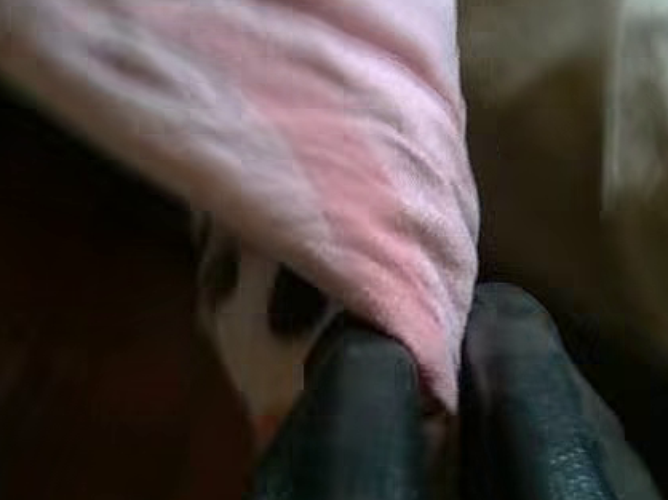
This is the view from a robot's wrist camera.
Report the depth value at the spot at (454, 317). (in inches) 3.0
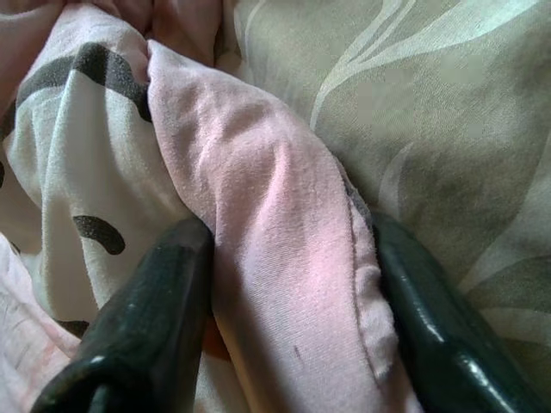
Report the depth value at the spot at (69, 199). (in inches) 3.8
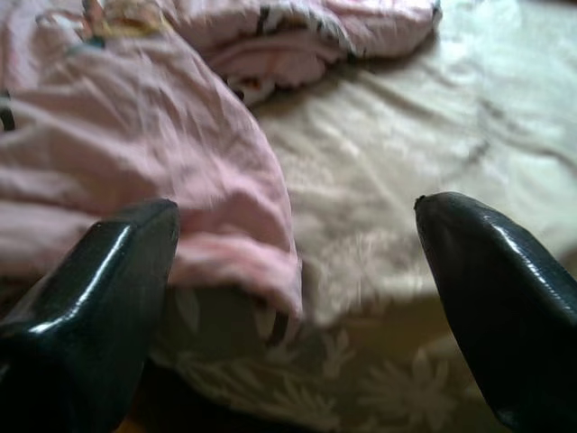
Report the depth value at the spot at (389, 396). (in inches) 11.7
